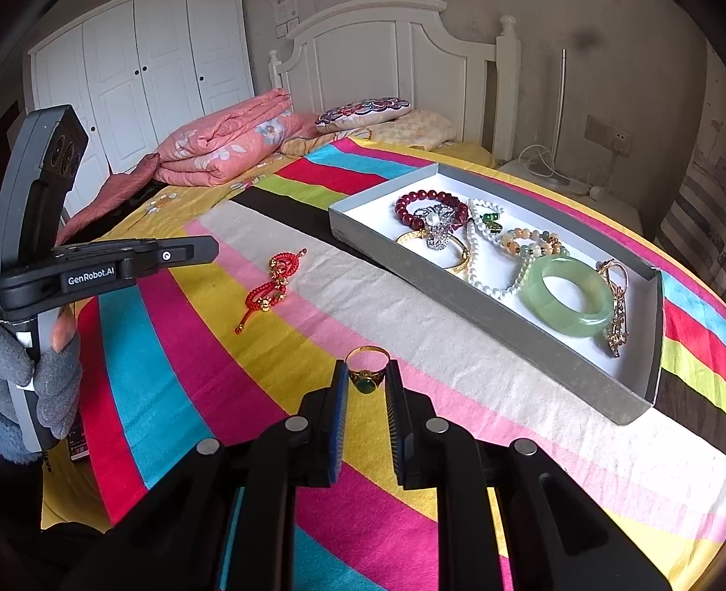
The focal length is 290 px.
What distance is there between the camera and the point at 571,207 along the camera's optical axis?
299 mm

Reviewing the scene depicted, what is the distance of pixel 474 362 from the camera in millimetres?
163

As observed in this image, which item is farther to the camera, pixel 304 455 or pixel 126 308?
pixel 126 308

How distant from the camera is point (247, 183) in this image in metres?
0.856

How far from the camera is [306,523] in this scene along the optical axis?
0.105m

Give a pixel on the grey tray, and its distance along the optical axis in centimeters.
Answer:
[481, 322], 17.4 centimeters

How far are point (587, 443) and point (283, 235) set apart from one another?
0.310m

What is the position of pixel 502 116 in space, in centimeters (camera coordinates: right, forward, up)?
(48.9, 78.1, 63.7)

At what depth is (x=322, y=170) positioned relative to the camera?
1.349ft

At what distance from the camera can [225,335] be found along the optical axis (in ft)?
0.636

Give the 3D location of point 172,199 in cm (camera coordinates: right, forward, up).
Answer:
(-75.7, 91.1, 38.6)

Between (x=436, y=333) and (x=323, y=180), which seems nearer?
(x=436, y=333)

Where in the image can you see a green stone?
(365,386)

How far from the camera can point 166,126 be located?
140.6 centimetres

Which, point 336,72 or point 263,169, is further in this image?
point 336,72

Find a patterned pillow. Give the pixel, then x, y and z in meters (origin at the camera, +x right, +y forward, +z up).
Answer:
(364, 111), at (0.003, 0.845, 0.638)

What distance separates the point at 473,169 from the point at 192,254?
15.49 inches

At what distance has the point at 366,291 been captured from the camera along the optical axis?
213mm

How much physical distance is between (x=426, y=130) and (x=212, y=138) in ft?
2.548

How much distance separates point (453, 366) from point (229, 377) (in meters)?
0.142

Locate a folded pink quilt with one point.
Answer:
[224, 141]

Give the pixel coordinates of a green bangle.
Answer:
(569, 299)
